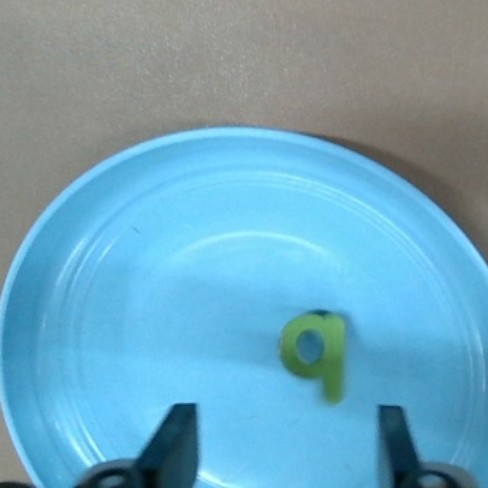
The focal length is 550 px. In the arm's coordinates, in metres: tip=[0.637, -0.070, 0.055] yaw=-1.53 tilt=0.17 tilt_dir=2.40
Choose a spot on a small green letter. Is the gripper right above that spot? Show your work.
Small green letter: pixel (323, 365)
Spot straight below the gripper: (308, 380)
Offset right in the picture ≈ 0.005 m
Offset up in the picture ≈ 0.007 m
Picture right, in the arm's axes = (cos(yaw), sin(yaw)) = (cos(-1.53), sin(-1.53)) = (0.041, -0.999)
Picture up, in the arm's axes = (-sin(yaw), cos(yaw)) = (0.999, 0.041)
Move = offset right · picture right + offset up · picture up = 0.005 · (0.041, -0.999) + 0.007 · (0.999, 0.041) = (0.007, -0.005) m
Target = tip + move = (0.637, -0.070) + (0.007, -0.005) = (0.644, -0.075) m
Length of the move = √(0.007² + (-0.005)²) = 0.009 m
Lined up (within 0.02 m)? 0.009 < 0.02, so yes
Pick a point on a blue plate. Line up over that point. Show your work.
Blue plate: pixel (156, 285)
Spot straight below the gripper: (308, 380)
Offset right in the picture ≈ -0.060 m
Offset up in the picture ≈ 0.036 m
Picture right, in the arm's axes = (cos(yaw), sin(yaw)) = (cos(-1.53), sin(-1.53)) = (0.041, -0.999)
Picture up, in the arm's axes = (-sin(yaw), cos(yaw)) = (0.999, 0.041)
Move = offset right · picture right + offset up · picture up = -0.060 · (0.041, -0.999) + 0.036 · (0.999, 0.041) = (0.034, 0.061) m
Target = tip + move = (0.637, -0.070) + (0.034, 0.061) = (0.671, -0.009) m
Length of the move = √(0.034² + 0.061²) = 0.070 m
Lined up to begin with (within 0.02 m)? 0.070 ≥ 0.02, so no
